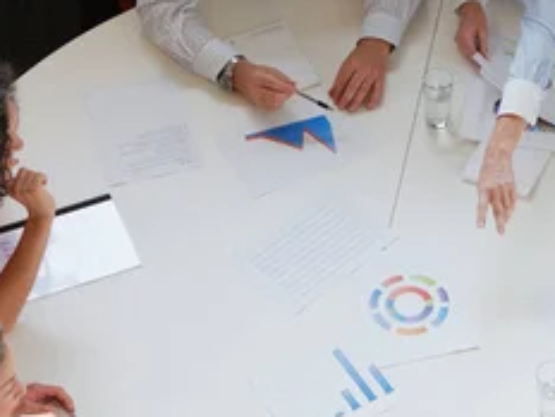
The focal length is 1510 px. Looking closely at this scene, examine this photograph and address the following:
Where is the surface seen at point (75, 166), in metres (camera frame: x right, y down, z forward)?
(-0.45, -0.09, 3.49)

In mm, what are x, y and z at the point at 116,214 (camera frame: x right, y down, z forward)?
(-351, 14, 3375)

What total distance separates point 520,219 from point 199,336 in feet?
2.48

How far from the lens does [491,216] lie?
3.31m

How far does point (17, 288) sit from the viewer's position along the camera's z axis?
10.3 feet

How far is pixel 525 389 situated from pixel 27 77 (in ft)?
4.88

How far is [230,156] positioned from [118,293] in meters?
0.47

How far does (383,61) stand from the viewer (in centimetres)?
367

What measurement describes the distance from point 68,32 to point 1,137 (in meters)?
2.18

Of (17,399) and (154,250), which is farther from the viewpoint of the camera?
(154,250)

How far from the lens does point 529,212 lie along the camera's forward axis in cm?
331

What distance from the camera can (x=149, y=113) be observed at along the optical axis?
11.8 feet

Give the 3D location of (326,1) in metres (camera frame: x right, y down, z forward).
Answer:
(0.13, -0.53, 3.90)

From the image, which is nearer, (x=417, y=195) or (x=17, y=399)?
(x=17, y=399)

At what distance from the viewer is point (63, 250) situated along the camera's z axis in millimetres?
3305

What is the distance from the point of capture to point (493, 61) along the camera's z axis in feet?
12.0

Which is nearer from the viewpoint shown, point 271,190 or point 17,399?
point 17,399

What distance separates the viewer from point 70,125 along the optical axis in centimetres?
359

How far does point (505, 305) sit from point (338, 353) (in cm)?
37

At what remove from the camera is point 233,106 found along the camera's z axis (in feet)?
11.9

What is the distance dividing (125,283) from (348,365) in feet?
1.71
